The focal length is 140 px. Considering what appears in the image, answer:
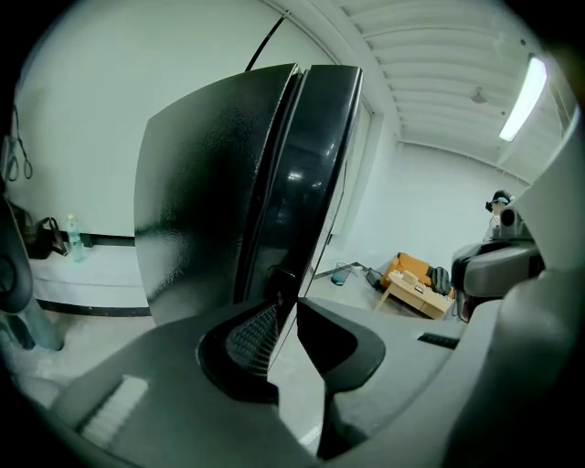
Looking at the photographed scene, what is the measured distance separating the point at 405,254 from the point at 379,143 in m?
1.82

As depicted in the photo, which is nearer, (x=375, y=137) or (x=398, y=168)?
(x=375, y=137)

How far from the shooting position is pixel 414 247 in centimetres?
195.7

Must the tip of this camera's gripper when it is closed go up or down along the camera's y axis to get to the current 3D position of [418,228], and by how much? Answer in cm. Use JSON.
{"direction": "up", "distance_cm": 10.2}

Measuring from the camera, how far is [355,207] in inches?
70.91

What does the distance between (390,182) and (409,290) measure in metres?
2.01

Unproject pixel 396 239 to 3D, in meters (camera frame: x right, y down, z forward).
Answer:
(1.955, 0.168, 2.161)

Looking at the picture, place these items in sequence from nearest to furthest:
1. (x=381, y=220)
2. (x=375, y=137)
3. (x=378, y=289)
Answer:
(x=375, y=137) < (x=378, y=289) < (x=381, y=220)

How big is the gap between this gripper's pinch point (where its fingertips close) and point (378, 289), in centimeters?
241.7

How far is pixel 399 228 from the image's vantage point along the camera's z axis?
2118mm

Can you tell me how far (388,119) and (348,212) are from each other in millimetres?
1649

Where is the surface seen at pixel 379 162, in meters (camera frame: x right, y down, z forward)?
(1.349, -1.029, 1.726)

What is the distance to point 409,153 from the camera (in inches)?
75.59

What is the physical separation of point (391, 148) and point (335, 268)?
229.2cm

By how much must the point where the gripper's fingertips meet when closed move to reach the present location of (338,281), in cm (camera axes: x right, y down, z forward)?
(66.7, 64.0, 166.8)

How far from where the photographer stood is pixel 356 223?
6.112ft

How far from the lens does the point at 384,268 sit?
229.1 centimetres

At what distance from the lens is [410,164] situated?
192.7 centimetres

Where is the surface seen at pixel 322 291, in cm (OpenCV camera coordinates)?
(39.2, 72.7, 155.7)

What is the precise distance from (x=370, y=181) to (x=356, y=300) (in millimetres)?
1609

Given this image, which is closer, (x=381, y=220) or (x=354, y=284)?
(x=354, y=284)

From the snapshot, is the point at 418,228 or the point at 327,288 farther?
the point at 418,228

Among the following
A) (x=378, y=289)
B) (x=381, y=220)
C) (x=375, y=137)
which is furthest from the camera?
(x=381, y=220)

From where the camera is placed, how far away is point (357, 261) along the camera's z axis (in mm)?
2597

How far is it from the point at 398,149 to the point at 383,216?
1.37 m

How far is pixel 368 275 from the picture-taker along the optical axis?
213.1 cm
